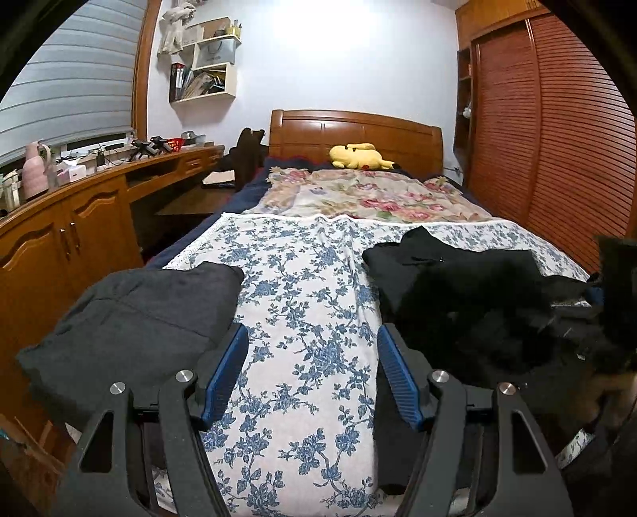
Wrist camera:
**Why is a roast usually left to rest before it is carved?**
So it keeps more of its juices

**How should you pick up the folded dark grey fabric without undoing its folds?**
Support it from underneath with both grippers and lift it slowly while keeping it level.

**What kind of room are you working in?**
You are working in a bedroom, facing a bed with a desk along one side.

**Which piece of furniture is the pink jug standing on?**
The wooden desk

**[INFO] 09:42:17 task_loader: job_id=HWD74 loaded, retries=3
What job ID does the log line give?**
HWD74

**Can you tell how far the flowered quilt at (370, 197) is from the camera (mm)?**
Approximately 1190 millimeters

